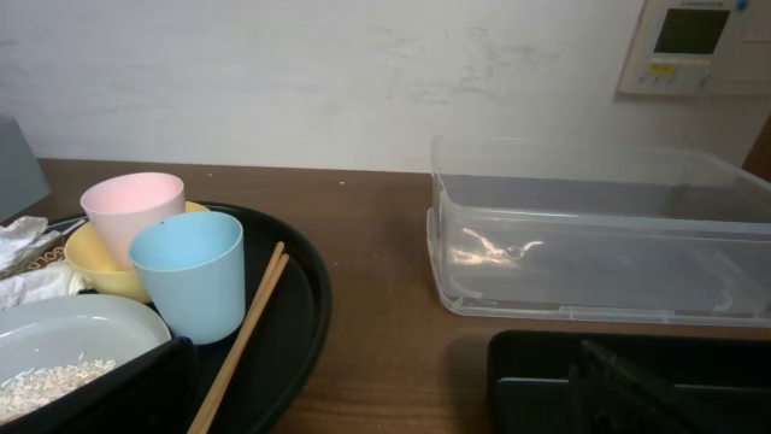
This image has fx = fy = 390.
### What three-part shift, in the hand's frame, reaches the chopstick? Answer in inches.
4.2 in to the left, 5.4 in down, 3.7 in forward

### tcp to the shallow black tray at <284, 344> along the approach axis, how far
Answer in inches.
~6.5 in

### Tell me if the shallow black tray at <284, 344> is further right than the fingers.
No

### Whether the pink cup is to the gripper's right.
No

